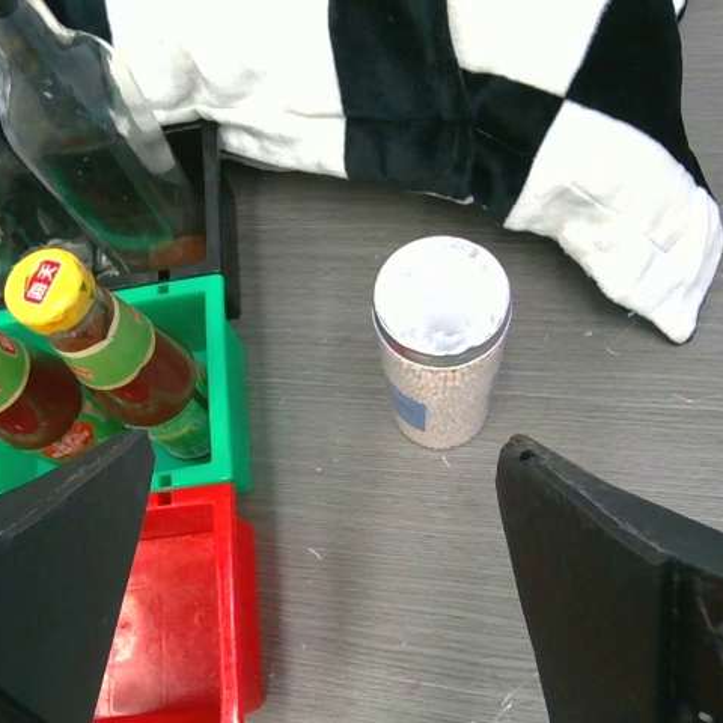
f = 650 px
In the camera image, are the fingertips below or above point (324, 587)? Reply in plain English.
In the camera image, the fingertips are above point (324, 587).
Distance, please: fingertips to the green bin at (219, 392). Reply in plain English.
Distance from the claw tips to the green bin at (219, 392) is estimated at 204 mm.
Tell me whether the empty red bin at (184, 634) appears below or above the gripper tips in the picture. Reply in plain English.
The empty red bin at (184, 634) appears below the gripper tips in the picture.
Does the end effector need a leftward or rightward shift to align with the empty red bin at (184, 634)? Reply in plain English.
To reach the empty red bin at (184, 634), the hand has to go left.
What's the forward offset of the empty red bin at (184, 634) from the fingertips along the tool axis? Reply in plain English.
Moving straight along its axis, the tool tip reaches the level of the empty red bin at (184, 634) after 42 mm.
